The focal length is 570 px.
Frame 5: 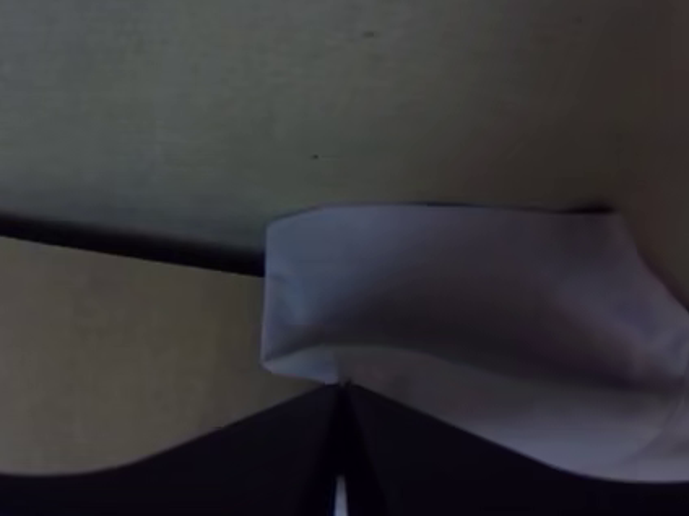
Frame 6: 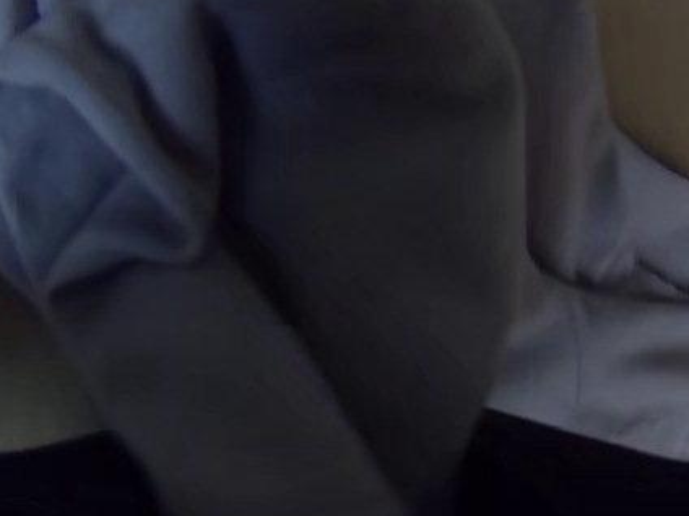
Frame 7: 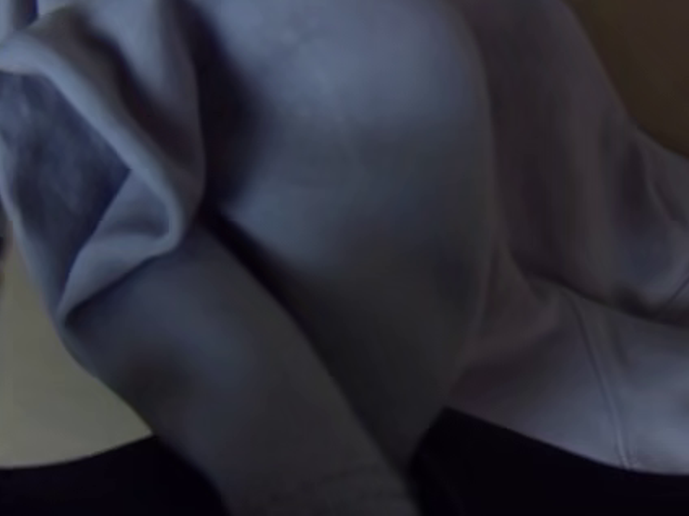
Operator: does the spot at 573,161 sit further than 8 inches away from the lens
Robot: No.
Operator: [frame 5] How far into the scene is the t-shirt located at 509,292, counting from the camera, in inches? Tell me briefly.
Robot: I'd estimate 7.7 inches.
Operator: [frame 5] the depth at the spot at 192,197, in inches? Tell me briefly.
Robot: Estimated at 8.0 inches.
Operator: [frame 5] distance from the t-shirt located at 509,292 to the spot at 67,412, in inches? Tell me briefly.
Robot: My estimate is 6.4 inches.
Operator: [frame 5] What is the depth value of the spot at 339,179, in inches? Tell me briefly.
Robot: 7.5 inches, roughly.
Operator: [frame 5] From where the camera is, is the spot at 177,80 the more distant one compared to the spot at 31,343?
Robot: No.
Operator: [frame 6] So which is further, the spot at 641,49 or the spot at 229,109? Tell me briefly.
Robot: The spot at 641,49 is farther.
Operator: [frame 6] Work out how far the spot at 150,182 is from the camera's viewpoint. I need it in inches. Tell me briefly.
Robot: I'd say 2.9 inches.
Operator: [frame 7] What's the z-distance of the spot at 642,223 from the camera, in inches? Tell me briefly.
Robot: Approximately 5.5 inches.
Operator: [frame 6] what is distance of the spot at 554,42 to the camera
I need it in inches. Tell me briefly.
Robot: 5.2 inches, roughly.
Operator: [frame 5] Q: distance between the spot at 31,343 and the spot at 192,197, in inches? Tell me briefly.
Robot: About 3.2 inches apart.
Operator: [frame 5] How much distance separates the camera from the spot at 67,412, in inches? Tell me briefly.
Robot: Looks like 6.9 inches.
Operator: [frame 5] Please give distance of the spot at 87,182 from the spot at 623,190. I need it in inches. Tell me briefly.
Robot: 7.8 inches or so.
